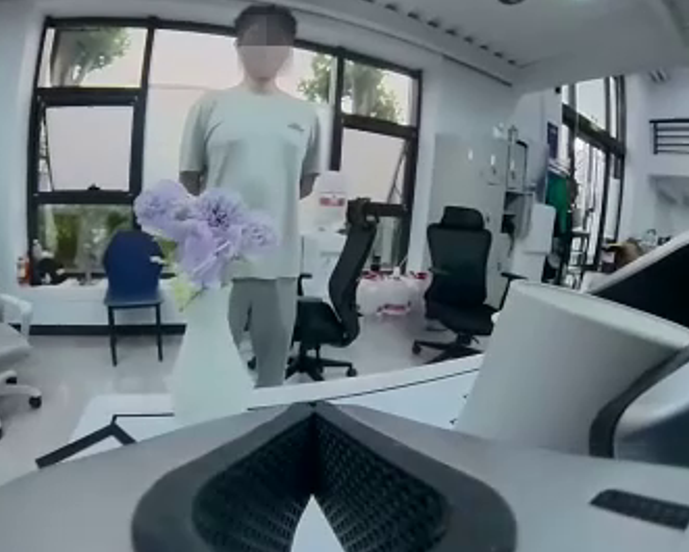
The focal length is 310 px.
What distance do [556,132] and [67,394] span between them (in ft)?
18.598

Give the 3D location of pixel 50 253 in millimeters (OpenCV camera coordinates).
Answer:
(-2410, -152, 1954)

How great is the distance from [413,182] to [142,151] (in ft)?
8.389

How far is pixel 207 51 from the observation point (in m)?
2.094

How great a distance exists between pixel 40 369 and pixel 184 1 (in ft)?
9.251

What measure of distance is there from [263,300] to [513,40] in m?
3.415

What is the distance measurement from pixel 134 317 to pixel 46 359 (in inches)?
27.71

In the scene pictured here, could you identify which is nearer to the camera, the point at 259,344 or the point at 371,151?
the point at 259,344

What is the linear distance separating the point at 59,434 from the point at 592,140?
7.381 metres

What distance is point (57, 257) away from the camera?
1.990 meters

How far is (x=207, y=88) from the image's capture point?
7.152 ft

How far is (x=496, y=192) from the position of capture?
109.91 inches

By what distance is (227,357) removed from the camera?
0.366 meters

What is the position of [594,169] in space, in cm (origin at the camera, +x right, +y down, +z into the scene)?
(448.2, -178.5, 471.9)

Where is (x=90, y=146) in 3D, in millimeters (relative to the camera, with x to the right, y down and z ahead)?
(-2007, -1016, 1907)

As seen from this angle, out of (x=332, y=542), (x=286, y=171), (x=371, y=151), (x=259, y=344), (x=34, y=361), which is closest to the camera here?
(x=332, y=542)

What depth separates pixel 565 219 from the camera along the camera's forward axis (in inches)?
127.65

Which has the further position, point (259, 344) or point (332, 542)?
point (259, 344)

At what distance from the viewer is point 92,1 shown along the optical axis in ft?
4.575

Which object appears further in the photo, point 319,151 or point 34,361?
point 34,361

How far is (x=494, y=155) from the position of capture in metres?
2.682

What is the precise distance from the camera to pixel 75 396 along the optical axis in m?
1.324

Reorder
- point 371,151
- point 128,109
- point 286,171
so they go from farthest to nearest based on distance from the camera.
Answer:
1. point 371,151
2. point 128,109
3. point 286,171
